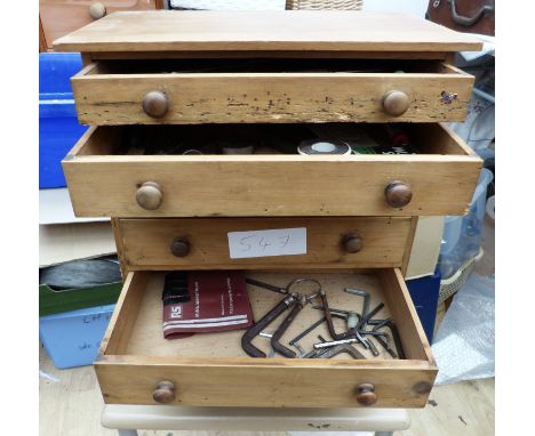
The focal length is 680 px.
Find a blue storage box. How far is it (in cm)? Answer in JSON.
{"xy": [56, 115], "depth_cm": 96.1}
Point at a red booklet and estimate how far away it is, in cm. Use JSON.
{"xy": [209, 305], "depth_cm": 80.6}
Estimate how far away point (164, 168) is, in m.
0.651
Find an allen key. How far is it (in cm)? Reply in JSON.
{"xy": [263, 325], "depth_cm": 79.1}
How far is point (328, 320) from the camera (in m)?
0.792
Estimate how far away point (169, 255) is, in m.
0.759
